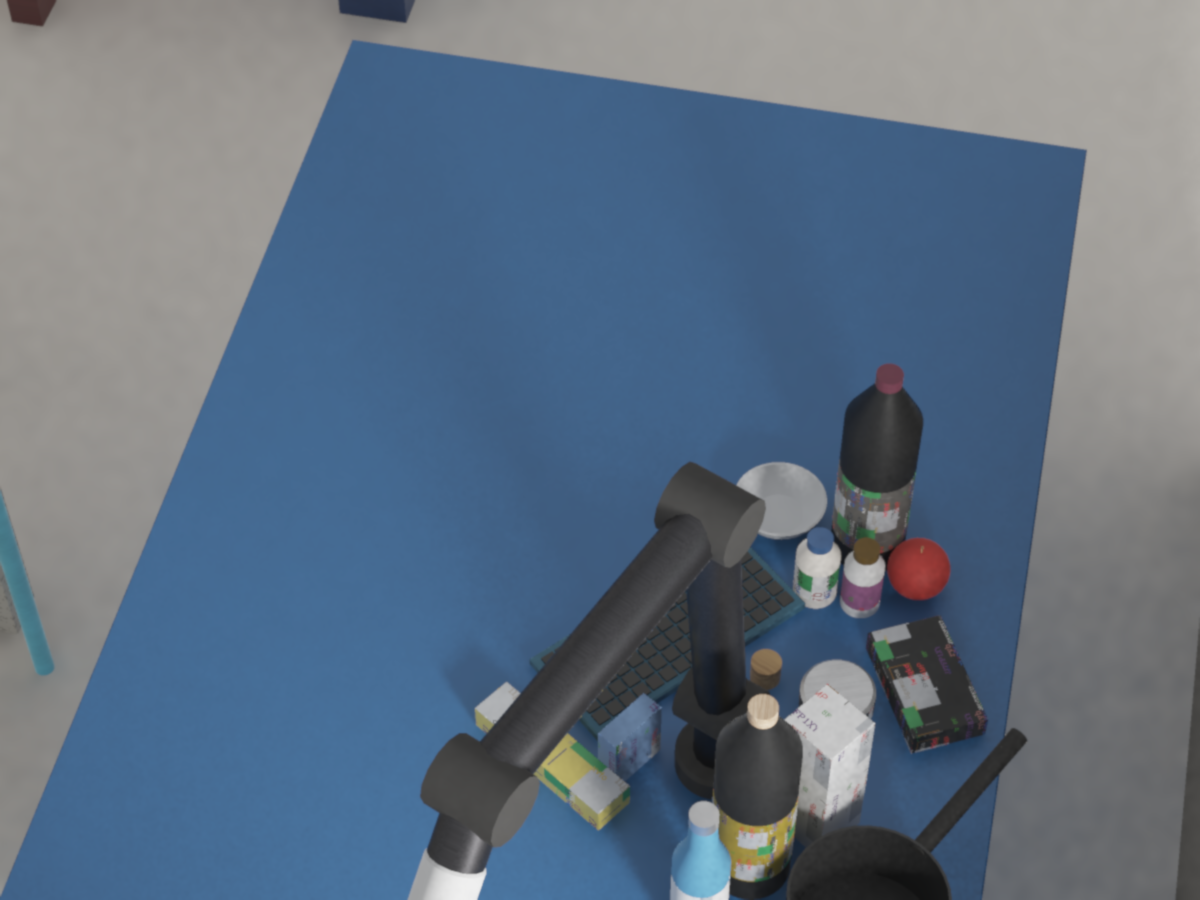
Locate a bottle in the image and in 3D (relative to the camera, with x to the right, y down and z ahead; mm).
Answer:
[701, 859], at (102, 411, 2530)

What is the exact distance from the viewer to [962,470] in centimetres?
305.6

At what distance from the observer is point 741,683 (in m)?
2.630

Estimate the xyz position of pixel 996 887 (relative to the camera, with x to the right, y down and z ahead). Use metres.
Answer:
(0.533, 0.589, 3.393)

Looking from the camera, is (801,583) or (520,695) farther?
(801,583)

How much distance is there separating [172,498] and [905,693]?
0.907 meters

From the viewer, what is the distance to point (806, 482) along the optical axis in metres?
3.017

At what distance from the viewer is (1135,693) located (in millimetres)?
3585

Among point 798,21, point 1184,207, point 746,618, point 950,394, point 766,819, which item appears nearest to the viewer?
point 766,819

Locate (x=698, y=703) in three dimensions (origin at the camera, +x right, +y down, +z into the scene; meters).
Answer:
(0.104, 0.268, 2.668)

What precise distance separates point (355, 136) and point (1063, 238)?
95.6cm

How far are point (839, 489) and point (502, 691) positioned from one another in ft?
1.474

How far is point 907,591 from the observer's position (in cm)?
290.3

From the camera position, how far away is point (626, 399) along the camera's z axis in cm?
312.6

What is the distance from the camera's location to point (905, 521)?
9.558 feet

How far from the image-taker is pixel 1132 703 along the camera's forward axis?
357.4cm

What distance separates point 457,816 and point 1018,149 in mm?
1544

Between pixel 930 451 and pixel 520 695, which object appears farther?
pixel 930 451
